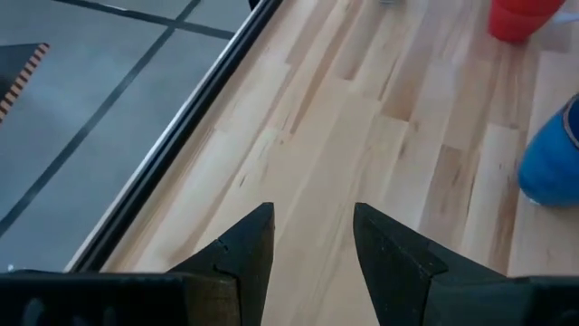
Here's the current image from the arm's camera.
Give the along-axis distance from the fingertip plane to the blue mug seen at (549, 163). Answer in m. The blue mug seen at (549, 163) is 0.150 metres ahead.
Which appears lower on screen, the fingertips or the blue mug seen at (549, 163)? The fingertips are lower in the image.
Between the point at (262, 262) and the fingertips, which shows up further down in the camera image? In the camera image, the point at (262, 262) appears further down.
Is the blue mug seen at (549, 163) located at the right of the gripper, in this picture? yes
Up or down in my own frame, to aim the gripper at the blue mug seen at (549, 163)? In the end effector's frame, the vertical direction toward the blue mug seen at (549, 163) is down.
